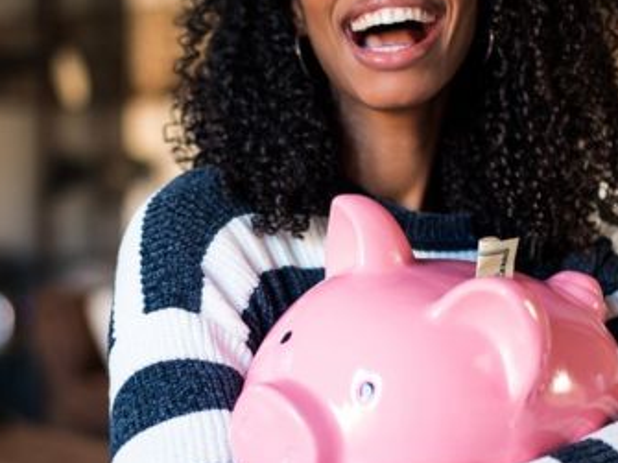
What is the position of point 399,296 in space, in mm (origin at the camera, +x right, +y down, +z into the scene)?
(60, 43, 955)

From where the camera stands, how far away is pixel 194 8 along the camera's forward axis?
1395 mm

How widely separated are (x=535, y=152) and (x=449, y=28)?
0.15m

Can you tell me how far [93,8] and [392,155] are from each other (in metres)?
4.61

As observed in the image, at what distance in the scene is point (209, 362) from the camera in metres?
1.00

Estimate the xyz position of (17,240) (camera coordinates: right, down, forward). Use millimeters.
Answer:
(-1139, 36, 5533)

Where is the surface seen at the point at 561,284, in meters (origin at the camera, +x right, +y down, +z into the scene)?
(0.19, 0.04, 1.06)

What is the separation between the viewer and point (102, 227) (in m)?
5.68

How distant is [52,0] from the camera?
560 centimetres

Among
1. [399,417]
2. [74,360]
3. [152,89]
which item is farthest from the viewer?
[152,89]

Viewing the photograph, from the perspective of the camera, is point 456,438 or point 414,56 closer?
point 456,438

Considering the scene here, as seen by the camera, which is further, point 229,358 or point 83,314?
point 83,314

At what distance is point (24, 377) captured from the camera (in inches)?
218

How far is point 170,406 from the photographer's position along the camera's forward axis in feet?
3.21

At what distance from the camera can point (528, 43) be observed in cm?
121

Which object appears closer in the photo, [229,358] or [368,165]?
[229,358]

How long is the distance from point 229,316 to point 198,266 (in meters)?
0.05

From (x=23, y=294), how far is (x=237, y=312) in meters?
4.63

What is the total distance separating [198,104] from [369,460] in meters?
0.49

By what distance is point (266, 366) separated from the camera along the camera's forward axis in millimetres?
956

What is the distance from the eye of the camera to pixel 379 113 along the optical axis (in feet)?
3.88

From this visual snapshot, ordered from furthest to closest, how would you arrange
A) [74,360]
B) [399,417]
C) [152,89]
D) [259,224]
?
[152,89], [74,360], [259,224], [399,417]

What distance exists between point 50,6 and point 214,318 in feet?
15.6
